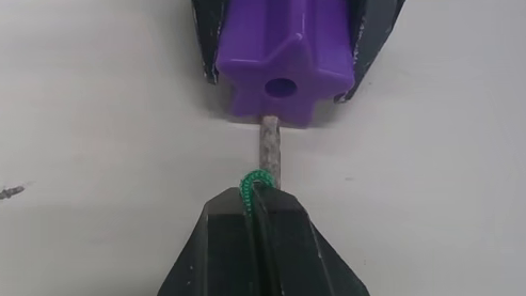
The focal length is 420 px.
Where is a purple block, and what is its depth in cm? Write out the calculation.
Location: (285, 55)
Edges: (219, 49), (348, 33)
Size in pixels = √((348 - 219)² + (49 - 33)²) = 130 px
Physical size ≈ 3.0 cm
Distance = focal length × physical size / size in pixels = 420 × 3.0 / 130 = 9.7 cm
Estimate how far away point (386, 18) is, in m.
0.09
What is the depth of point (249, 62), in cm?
9.3
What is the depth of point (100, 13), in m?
0.14
